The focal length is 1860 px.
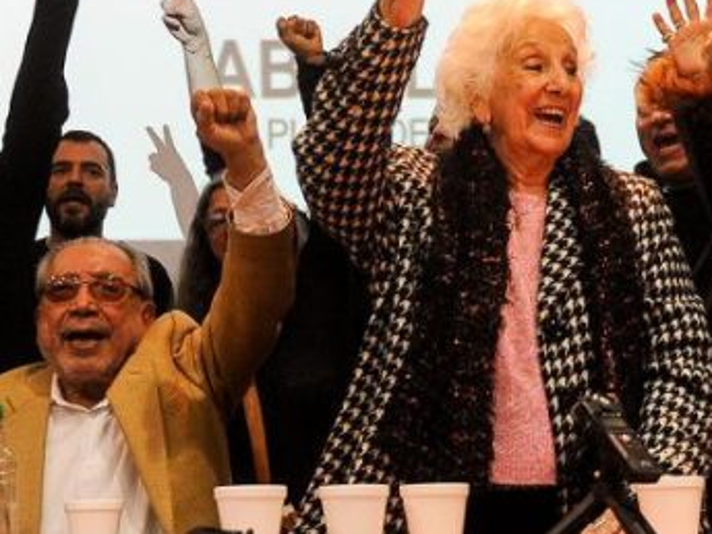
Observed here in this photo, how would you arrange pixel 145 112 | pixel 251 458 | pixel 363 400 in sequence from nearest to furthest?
1. pixel 363 400
2. pixel 251 458
3. pixel 145 112

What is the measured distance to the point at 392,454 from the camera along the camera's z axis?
2466 mm

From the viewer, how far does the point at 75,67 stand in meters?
4.34

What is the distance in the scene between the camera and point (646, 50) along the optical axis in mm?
4558

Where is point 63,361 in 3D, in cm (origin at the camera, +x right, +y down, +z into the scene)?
(-46, 15, 291)

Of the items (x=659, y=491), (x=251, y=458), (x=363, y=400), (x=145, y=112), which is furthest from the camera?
(x=145, y=112)

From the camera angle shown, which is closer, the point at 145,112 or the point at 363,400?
the point at 363,400

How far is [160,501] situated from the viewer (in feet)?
8.95

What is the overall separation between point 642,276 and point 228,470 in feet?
2.32

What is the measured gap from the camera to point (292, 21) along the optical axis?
10.4 ft

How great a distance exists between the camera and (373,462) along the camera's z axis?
2463mm

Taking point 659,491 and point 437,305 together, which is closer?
point 659,491

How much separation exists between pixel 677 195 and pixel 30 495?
1370 millimetres

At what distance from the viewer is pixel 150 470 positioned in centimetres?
274

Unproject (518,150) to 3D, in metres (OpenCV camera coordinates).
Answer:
(0.23, -0.17, 2.69)

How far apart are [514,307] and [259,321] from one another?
15.9 inches

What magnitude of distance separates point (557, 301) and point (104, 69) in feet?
6.69

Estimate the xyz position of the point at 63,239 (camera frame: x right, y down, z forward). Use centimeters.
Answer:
(-59, -6, 370)

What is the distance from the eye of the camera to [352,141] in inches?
99.9

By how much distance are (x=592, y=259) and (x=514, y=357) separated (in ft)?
0.61

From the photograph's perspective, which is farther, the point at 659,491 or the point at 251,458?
the point at 251,458

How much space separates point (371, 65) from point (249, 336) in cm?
48

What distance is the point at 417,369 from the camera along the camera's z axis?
250 cm
